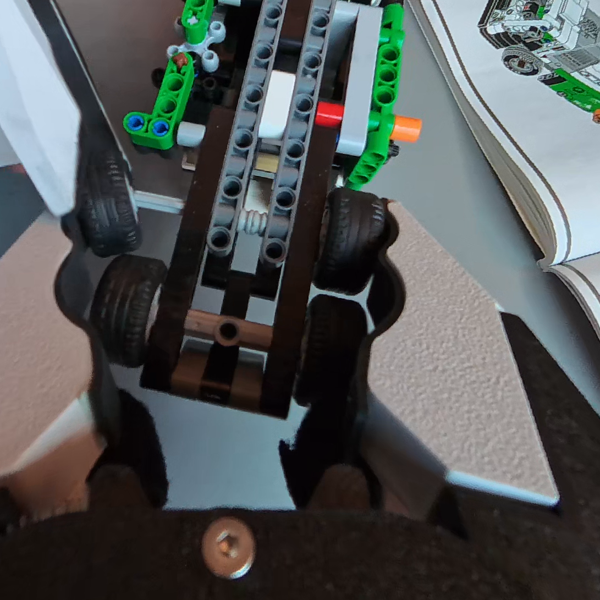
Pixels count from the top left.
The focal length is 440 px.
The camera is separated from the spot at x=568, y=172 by 0.223 metres.
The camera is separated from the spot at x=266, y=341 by 0.121 metres.
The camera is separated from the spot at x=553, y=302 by 0.231 metres.
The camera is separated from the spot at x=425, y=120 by 0.238 metres.
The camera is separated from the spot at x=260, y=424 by 0.200 metres.
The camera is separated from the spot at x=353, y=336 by 0.116 metres.
